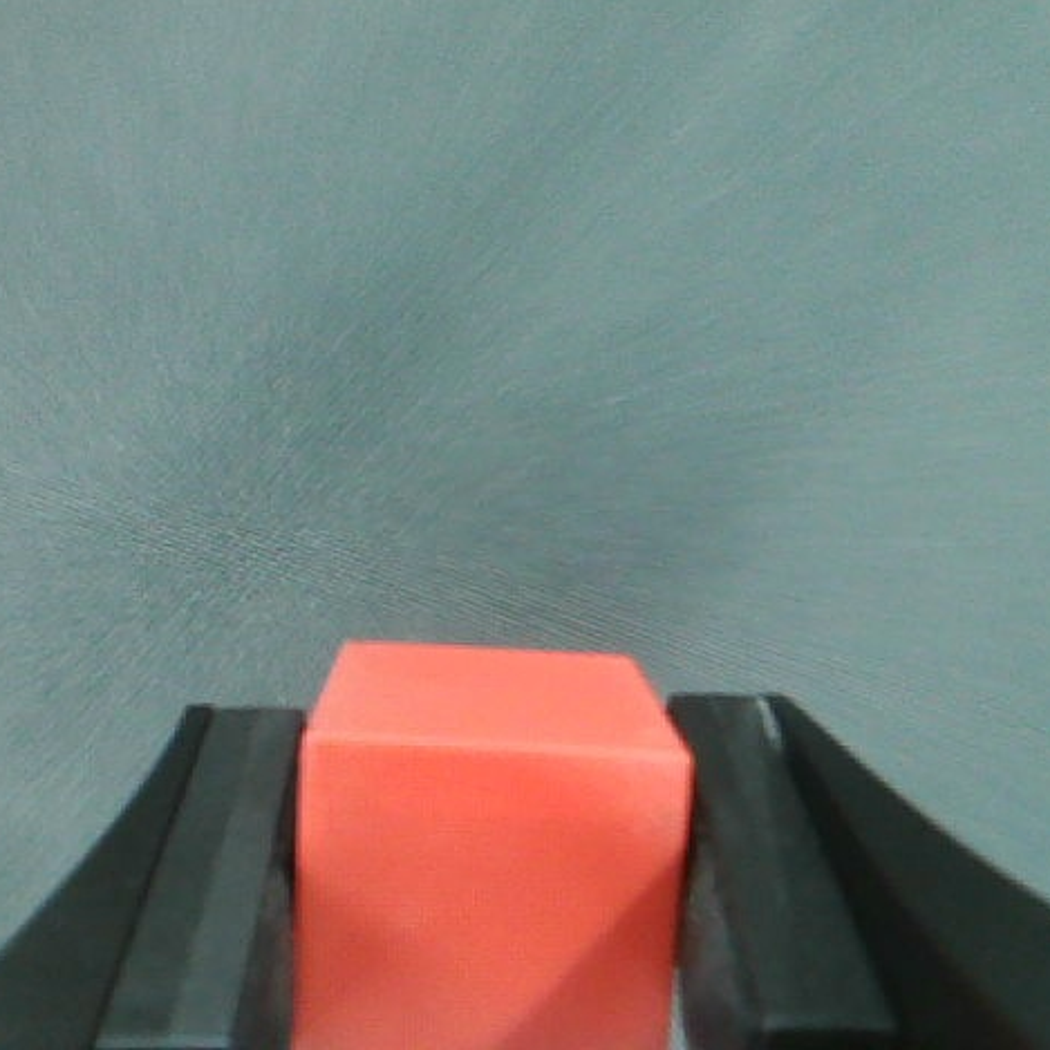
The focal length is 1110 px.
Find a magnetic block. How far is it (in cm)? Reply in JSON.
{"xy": [495, 798], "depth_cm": 9.7}
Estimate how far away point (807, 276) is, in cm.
26.5
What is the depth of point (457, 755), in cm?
9.7
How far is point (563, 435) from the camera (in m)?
0.255
